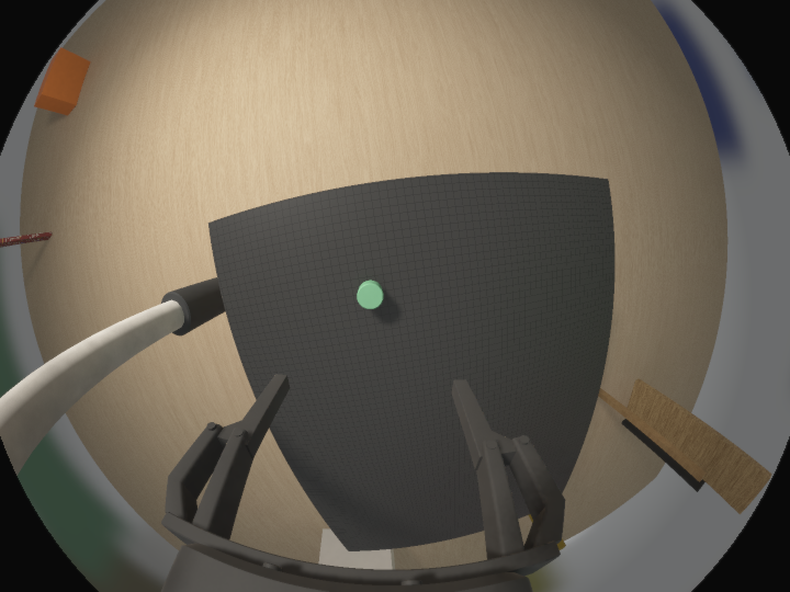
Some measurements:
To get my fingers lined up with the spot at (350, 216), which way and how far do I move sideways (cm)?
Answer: 5.1 cm left
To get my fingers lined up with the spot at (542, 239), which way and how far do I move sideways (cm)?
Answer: 29.1 cm right
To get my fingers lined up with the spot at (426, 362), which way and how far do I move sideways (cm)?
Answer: 7.4 cm right
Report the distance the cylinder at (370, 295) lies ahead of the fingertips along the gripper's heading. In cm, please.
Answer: approximately 25.3 cm
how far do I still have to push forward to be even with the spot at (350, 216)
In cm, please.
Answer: approximately 29.4 cm
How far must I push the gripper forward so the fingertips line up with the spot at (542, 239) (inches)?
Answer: approximately 12.3 in
